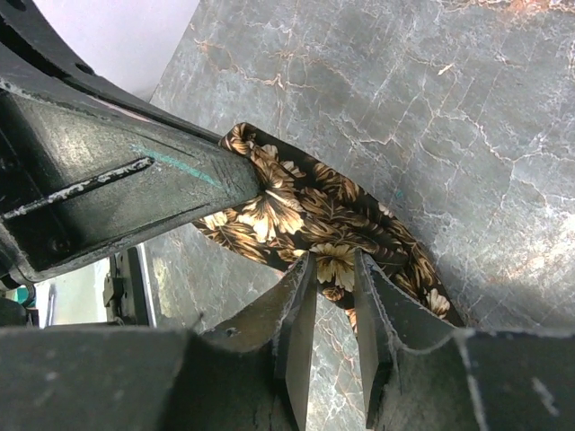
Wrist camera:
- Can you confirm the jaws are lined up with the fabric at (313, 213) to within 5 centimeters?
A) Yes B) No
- A
